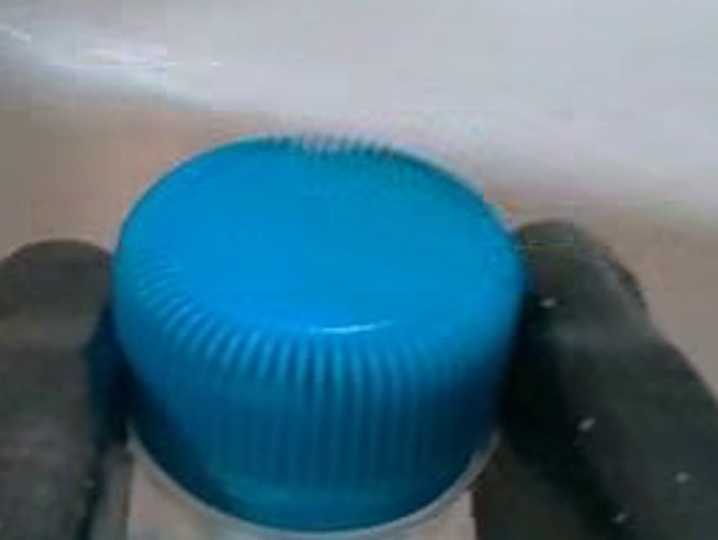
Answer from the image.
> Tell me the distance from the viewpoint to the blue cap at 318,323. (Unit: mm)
75 millimeters
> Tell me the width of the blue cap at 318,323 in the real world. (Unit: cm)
2.8 centimeters
